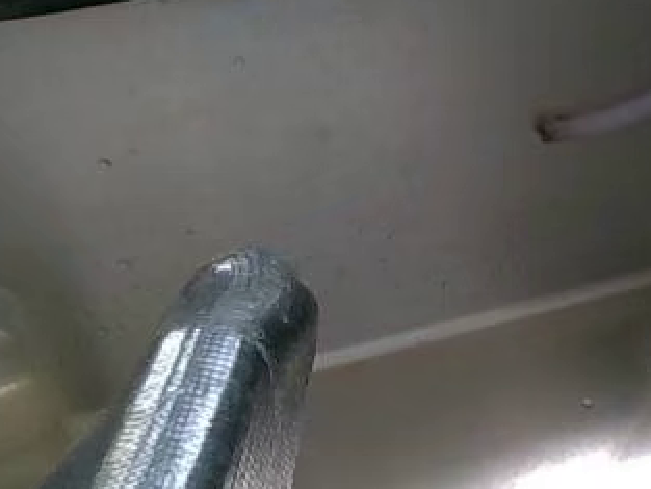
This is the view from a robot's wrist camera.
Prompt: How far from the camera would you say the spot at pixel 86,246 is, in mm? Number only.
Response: 407

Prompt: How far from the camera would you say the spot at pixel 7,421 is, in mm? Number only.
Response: 370

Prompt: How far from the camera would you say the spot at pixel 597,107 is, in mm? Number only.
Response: 419

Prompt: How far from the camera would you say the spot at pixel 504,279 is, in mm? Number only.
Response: 469

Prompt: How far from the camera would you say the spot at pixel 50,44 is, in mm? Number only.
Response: 349

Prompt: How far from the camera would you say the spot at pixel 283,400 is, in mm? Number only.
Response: 83

